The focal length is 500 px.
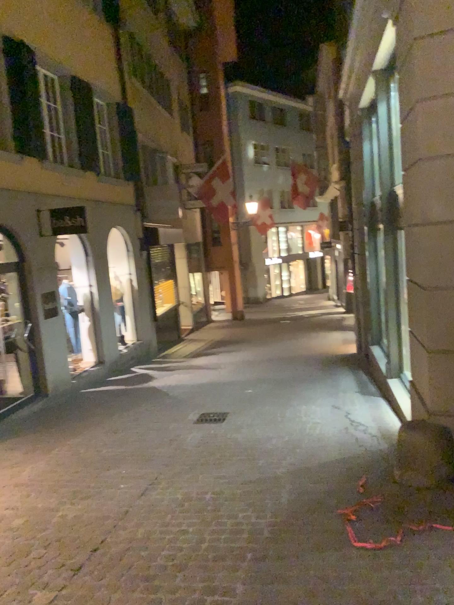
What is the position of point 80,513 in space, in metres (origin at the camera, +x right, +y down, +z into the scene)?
(-1.09, 1.62, 3.76)

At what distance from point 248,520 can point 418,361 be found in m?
1.68

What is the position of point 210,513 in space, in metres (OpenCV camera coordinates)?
(-0.11, 1.54, 3.57)

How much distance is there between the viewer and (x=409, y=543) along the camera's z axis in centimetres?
287

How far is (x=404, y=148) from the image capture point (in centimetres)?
375

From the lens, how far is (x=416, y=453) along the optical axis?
3.64 metres

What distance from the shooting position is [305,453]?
15.0ft

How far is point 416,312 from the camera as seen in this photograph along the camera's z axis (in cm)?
371

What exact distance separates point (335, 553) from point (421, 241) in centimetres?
213

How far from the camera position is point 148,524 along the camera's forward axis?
11.4 feet

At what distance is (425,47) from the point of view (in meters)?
3.45

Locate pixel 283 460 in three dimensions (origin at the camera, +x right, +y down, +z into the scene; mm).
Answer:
(511, 1460, 4445)

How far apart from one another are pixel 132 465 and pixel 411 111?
3775 millimetres

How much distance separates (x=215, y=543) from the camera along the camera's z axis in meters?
3.14

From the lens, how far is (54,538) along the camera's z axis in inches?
133
